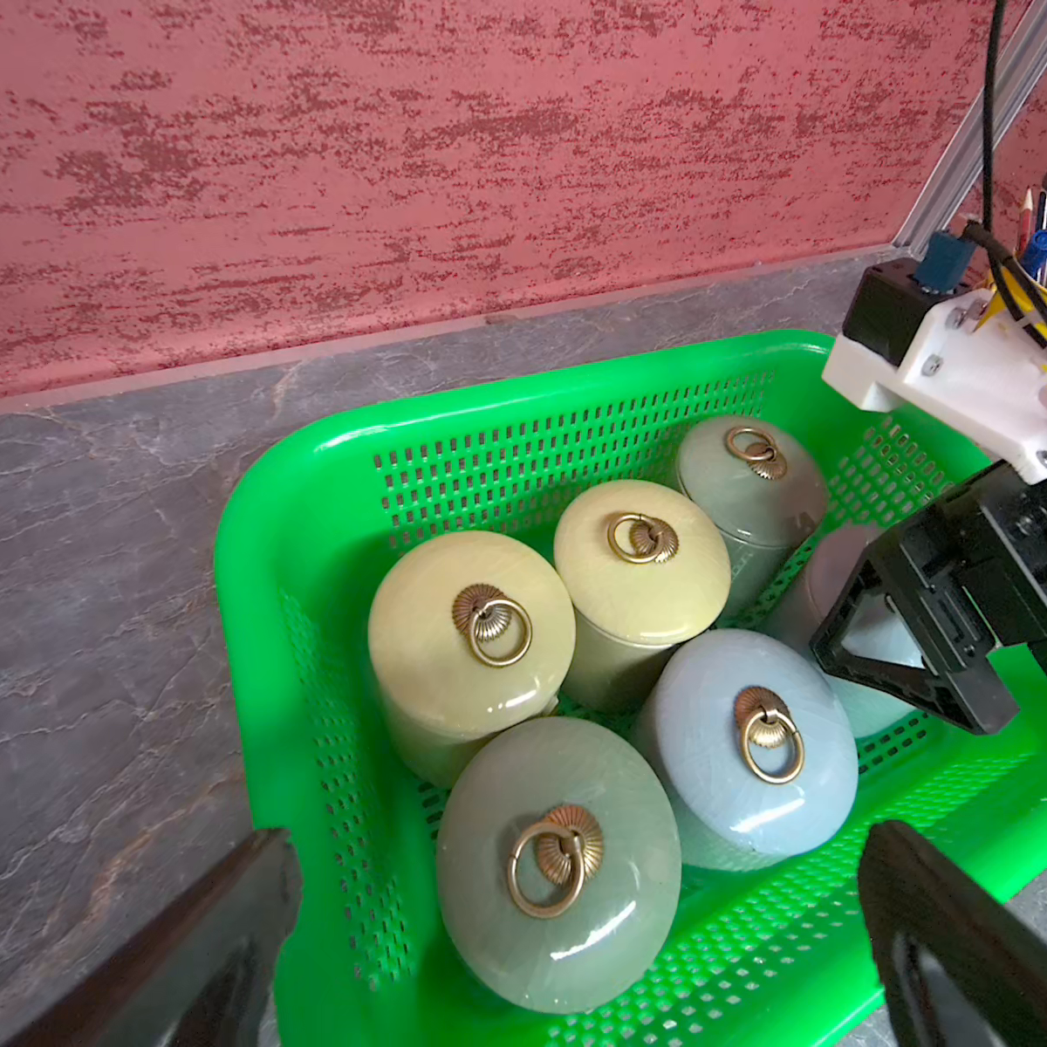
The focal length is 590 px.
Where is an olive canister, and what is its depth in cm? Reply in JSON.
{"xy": [471, 616], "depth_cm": 21.7}
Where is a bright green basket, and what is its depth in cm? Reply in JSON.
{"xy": [762, 972], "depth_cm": 19.1}
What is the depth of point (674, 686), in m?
0.23
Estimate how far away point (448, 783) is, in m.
0.25
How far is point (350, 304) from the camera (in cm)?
45.3
